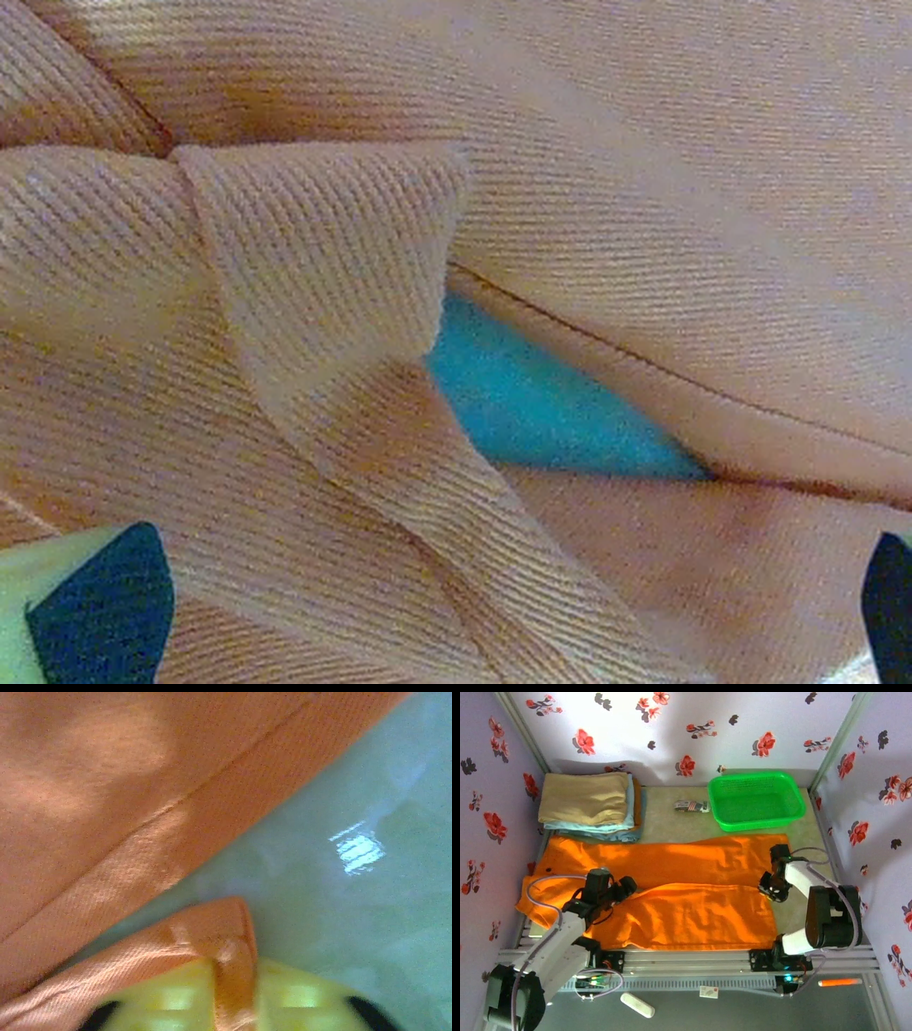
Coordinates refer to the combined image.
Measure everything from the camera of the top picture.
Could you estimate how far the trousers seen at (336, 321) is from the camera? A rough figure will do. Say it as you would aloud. Four inches
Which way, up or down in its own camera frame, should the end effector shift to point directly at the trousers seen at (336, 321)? Up
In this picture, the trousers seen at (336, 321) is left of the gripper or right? Left
